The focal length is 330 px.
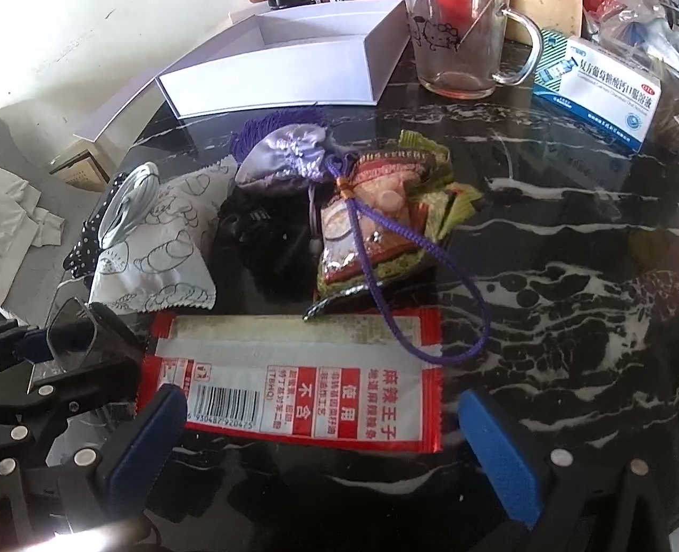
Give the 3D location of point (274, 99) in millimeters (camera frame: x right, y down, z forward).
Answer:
(-57, -163, 264)

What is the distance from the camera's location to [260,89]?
0.257 meters

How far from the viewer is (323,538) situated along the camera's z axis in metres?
0.097

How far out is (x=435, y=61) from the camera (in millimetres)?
215

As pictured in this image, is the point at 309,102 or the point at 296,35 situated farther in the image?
the point at 296,35

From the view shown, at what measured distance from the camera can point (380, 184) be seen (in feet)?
0.395

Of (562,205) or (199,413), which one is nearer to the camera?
(199,413)

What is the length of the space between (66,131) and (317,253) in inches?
39.03

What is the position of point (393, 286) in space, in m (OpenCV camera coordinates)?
(0.025, 0.005, 0.152)

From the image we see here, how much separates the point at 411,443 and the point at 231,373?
80mm

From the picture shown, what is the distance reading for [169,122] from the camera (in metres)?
0.311

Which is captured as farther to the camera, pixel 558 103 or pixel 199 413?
pixel 558 103

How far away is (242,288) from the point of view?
166 millimetres

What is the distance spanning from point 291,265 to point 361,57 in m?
0.175

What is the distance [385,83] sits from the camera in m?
0.259

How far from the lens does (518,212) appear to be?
0.166 metres

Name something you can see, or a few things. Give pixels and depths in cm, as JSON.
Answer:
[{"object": "red-and-white snack packet", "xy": [292, 381], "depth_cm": 12.5}, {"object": "black marble table", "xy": [590, 252], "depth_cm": 14.4}]

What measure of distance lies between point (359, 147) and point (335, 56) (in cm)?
8.2
